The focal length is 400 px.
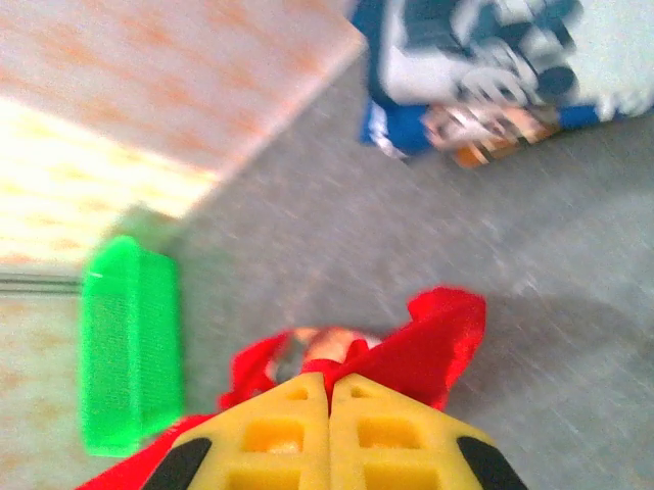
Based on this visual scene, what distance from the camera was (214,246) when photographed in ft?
2.31

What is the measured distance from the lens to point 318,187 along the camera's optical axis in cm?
55.1

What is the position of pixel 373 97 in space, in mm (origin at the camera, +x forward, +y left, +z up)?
(333, -35, 121)

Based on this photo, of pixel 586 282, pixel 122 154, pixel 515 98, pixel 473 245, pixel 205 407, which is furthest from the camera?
pixel 205 407

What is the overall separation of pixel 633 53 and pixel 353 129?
13.64 inches

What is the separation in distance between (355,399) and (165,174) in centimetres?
68.7

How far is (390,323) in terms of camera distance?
450 millimetres

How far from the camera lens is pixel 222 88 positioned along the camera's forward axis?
0.56 m

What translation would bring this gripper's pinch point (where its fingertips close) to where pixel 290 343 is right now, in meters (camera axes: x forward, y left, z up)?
(0.418, 0.052, -0.095)

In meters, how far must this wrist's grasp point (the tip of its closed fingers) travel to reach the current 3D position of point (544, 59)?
0.23

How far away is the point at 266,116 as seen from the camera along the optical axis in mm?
632

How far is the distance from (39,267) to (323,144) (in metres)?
0.67

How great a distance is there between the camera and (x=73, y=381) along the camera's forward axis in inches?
31.86

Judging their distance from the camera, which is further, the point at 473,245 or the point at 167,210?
the point at 167,210

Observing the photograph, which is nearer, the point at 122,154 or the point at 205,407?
the point at 122,154

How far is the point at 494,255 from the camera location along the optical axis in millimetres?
383

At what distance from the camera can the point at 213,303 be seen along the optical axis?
68.6 centimetres

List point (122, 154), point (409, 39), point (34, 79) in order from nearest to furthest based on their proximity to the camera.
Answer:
point (409, 39) < point (34, 79) < point (122, 154)

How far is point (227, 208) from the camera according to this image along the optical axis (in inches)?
27.28

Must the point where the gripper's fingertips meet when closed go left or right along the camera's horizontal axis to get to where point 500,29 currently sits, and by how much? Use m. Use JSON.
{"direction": "right", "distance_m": 0.104}

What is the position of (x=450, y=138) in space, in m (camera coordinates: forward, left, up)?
(0.318, -0.095, 0.082)

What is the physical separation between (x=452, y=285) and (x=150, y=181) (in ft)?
1.76

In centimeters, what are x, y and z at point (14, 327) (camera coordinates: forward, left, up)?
(78.5, 62.8, -17.0)

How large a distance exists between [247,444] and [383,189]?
0.43 metres

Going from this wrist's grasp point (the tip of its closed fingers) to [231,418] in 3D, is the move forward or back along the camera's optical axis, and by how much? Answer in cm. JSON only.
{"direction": "back", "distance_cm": 2.3}

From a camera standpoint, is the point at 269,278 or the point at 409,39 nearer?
the point at 409,39

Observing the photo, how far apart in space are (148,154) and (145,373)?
355mm
